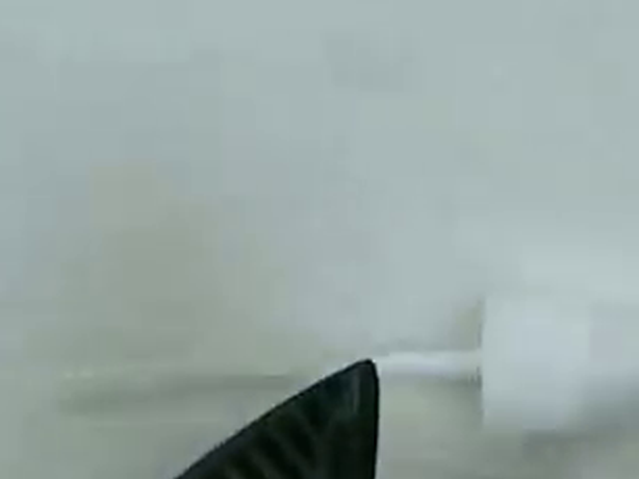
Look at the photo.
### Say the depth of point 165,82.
171 millimetres, roughly.

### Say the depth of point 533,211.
156 millimetres, roughly.

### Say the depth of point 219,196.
171 millimetres, roughly.

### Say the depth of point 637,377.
156 millimetres, roughly.

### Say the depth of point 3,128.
181 millimetres, roughly.

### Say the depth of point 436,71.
157 millimetres, roughly.

